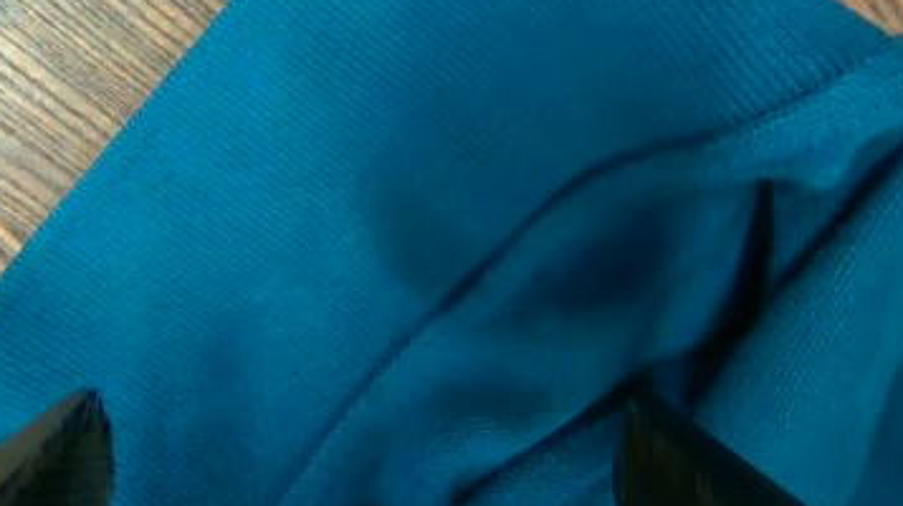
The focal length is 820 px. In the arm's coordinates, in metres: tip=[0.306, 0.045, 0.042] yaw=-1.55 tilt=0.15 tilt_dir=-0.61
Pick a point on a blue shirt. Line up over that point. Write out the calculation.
Blue shirt: at (522, 140)
Where the gripper would land: (339, 239)
Offset right in the picture: about 0.030 m
Offset up in the picture: about 0.017 m
Picture right, in the arm's axes = (cos(yaw), sin(yaw)) = (cos(-1.55), sin(-1.55)) = (0.021, -1.000)
Picture up, in the arm's axes = (-sin(yaw), cos(yaw)) = (1.000, 0.021)
Move = offset right * picture right + offset up * picture up = 0.030 * (0.021, -1.000) + 0.017 * (1.000, 0.021) = (0.018, -0.030) m
New position = tip + move = (0.306, 0.045) + (0.018, -0.030) = (0.324, 0.015) m
Distance to move = sqrt(0.018^2 + (-0.030)^2) = 0.035 m
Already lined up (within 0.02 m)? 0.035 >= 0.02, so no
